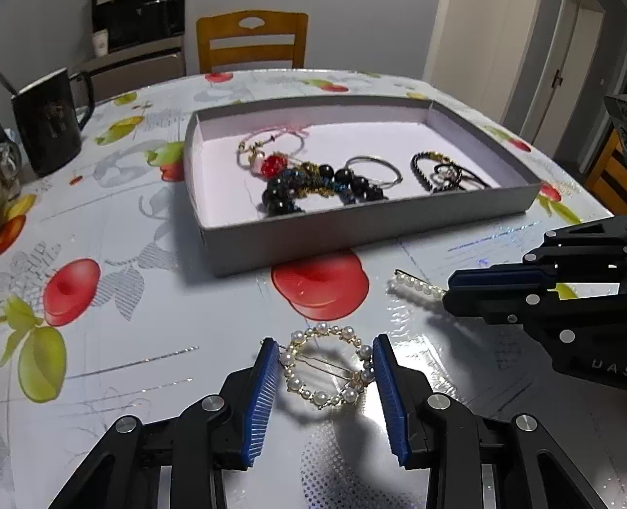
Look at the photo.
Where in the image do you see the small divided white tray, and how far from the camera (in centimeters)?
There isn't a small divided white tray in this view.

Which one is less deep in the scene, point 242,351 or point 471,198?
The nearer one is point 242,351.

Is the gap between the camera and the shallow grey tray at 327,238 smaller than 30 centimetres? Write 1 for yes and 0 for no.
1

